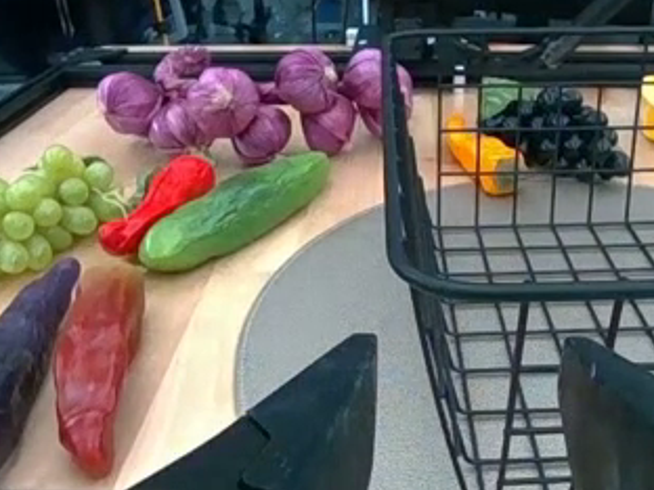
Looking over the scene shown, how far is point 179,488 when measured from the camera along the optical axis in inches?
2.42

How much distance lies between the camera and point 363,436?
0.090 meters

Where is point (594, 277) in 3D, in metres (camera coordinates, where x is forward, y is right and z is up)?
(0.405, 0.166, -0.020)

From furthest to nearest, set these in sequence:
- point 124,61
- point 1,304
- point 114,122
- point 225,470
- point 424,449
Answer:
point 124,61 → point 114,122 → point 1,304 → point 424,449 → point 225,470

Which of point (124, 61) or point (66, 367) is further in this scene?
point (124, 61)

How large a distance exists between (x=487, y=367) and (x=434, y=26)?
44.6 centimetres

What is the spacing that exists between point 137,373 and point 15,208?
0.153 m

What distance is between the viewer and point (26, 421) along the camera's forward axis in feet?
1.063

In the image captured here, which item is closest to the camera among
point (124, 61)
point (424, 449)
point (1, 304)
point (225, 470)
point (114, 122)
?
point (225, 470)

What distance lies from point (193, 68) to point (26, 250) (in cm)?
23.8

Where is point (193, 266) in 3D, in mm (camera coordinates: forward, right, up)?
(456, -85, -14)

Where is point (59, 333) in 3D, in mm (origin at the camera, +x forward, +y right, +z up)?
(373, -138, -47)

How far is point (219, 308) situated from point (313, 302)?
2.18 inches

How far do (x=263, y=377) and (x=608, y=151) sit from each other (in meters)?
0.316

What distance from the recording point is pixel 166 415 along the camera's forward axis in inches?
12.98

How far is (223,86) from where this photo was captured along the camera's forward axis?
1.698 feet

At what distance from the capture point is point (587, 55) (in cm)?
72.8

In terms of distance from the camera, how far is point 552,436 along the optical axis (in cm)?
29.8

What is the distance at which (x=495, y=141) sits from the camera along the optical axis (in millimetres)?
530

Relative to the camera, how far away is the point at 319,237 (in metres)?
0.489

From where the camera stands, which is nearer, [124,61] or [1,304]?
[1,304]

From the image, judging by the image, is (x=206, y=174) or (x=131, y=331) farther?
(x=206, y=174)

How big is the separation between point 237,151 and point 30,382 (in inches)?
10.81
